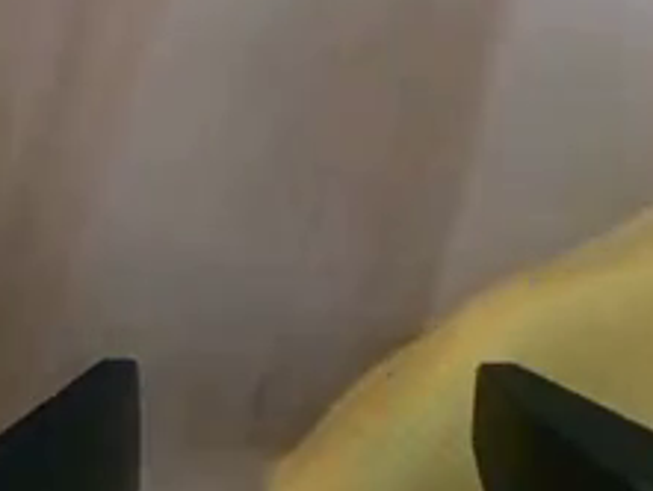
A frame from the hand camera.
<question>what is distance of the spot at (249, 338) to the camera
Options: 4.3 inches | 2.2 inches | 8.4 inches</question>
<answer>4.3 inches</answer>
<question>Camera-to-spot at (447, 54) range?
Options: 2.7 inches | 4.8 inches</question>
<answer>4.8 inches</answer>
<question>Is the spot at (42, 439) more distant from the camera than 5.1 inches?
Options: Yes | No</question>
<answer>No</answer>
<question>I want to know how far the spot at (101, 48) is from the camera.
Options: 7.2 inches | 21.5 inches | 12.4 inches | 4.2 inches</question>
<answer>4.2 inches</answer>
<question>Where along the depth axis is the spot at (205, 350), counting from the camera?
Options: 6.9 inches | 11.1 inches | 4.3 inches | 17.9 inches</question>
<answer>4.3 inches</answer>
